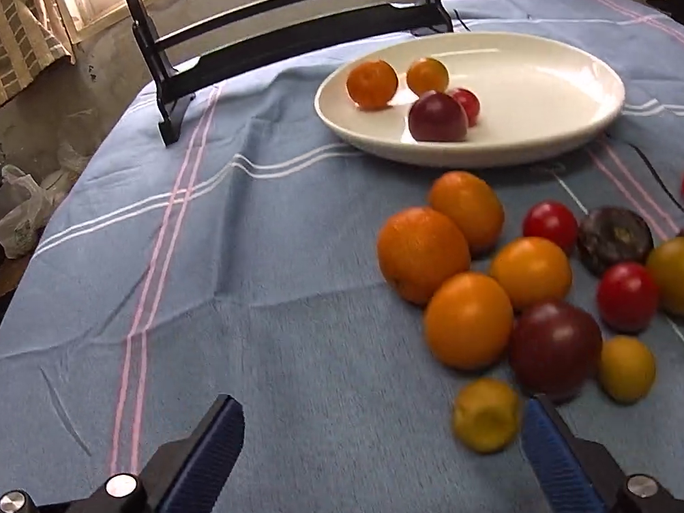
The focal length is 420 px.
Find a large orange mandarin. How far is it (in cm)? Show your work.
Position in the image: (419, 245)
Edges: (385, 278), (454, 223)
Size in pixels = √((454 − 385)² + (278 − 223)²) = 88 px
True size ≈ 4.0 cm
Distance = focal length × true size ÷ size in pixels = 420 × 4.0 ÷ 88 = 19.1 cm
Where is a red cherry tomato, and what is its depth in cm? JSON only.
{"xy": [627, 297], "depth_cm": 15.8}
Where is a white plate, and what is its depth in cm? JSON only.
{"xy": [548, 94], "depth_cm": 31.7}
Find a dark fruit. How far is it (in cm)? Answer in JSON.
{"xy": [612, 236], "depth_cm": 18.9}
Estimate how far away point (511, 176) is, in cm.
25.7
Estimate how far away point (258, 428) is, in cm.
17.1
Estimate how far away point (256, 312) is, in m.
0.212
